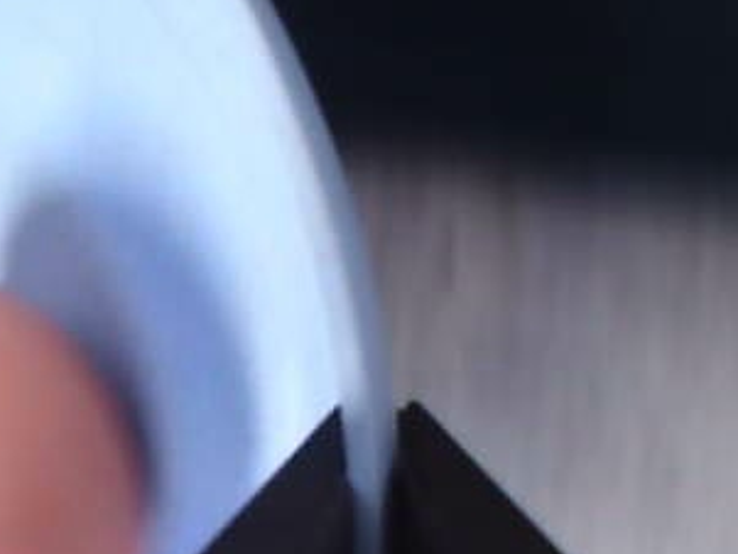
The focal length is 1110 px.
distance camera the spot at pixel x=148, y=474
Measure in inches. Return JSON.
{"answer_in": 6.4}
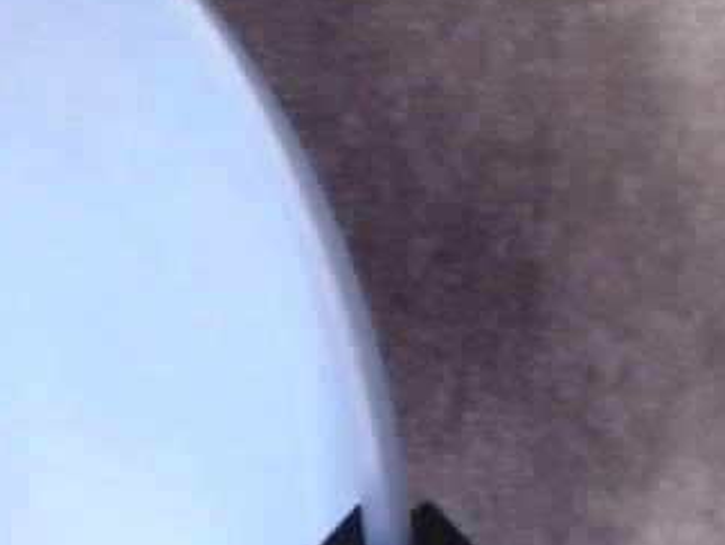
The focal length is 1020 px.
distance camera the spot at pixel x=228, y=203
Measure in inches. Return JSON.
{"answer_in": 5.4}
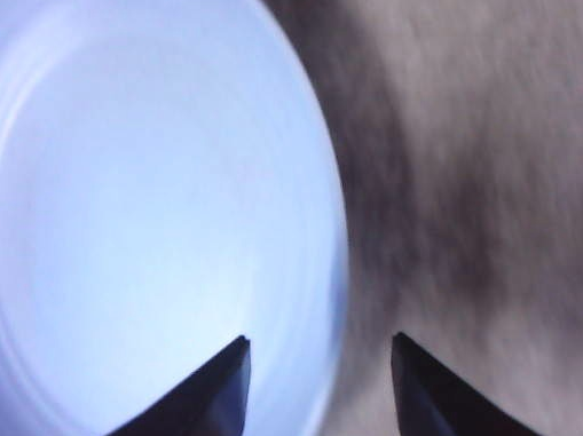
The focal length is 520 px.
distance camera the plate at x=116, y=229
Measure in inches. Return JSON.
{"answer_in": 7.9}
